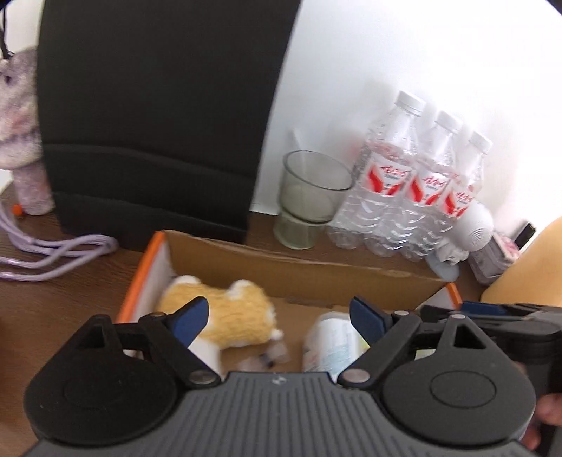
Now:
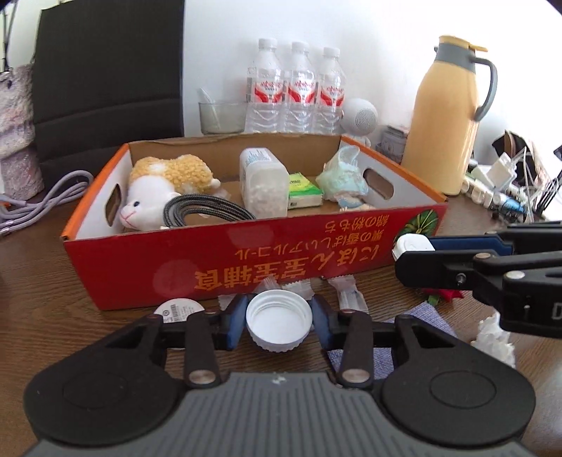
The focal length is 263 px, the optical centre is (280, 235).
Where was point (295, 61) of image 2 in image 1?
[434, 139]
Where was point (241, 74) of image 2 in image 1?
[357, 128]
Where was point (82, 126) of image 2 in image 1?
[102, 167]
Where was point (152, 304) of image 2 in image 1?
out of view
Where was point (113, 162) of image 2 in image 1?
[133, 303]
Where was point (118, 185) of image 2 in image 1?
hidden
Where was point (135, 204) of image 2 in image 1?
hidden
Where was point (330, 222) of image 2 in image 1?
out of view
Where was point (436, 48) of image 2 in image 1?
out of view
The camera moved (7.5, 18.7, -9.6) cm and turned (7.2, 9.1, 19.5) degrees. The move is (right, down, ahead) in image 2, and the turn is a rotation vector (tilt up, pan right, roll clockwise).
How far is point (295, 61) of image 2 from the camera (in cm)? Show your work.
In image 1: (434, 139)
Lens distortion: too large to triangulate
Estimated depth: about 40.1 cm
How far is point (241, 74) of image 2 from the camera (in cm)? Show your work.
In image 1: (357, 128)
Lens distortion: too large to triangulate
Estimated depth: about 41.7 cm
